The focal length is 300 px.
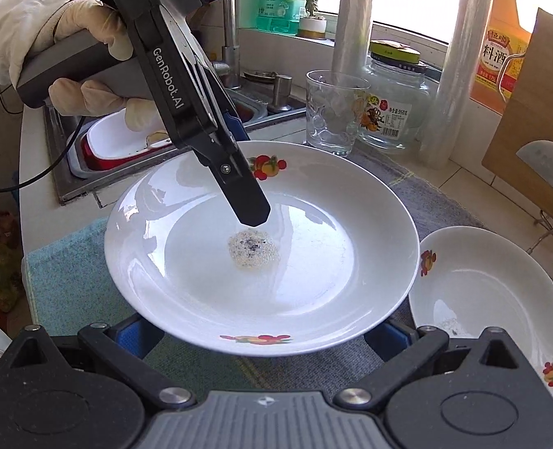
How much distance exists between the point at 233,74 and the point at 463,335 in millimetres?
594

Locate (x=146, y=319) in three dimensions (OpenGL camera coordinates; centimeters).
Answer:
(-4.7, -3.4, -9.9)

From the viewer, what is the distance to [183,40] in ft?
0.46

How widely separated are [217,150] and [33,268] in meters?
0.22

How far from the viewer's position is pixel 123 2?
120 millimetres

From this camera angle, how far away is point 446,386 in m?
0.05

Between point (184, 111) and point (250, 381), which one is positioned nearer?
point (184, 111)

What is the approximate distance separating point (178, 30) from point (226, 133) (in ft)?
0.24

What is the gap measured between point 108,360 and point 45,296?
0.20 meters

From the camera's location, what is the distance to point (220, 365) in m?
0.17

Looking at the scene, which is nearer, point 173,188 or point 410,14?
point 173,188

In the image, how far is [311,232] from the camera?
0.18 meters

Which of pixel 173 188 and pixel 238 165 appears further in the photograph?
pixel 173 188

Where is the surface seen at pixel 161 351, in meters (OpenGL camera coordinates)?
(-0.075, -0.083, -0.178)

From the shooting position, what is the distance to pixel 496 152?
0.29 m

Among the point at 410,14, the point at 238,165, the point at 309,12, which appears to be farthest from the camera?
the point at 309,12

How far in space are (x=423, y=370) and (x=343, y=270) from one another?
91 millimetres

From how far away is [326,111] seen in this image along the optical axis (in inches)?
13.22

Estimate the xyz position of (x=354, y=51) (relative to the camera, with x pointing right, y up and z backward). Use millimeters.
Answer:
(121, 267, -404)

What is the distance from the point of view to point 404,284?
12.4 centimetres

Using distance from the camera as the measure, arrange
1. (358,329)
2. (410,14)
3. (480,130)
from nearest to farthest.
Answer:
(358,329) → (480,130) → (410,14)

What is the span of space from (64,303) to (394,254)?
23.8 cm

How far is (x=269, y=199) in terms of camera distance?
20.6 cm
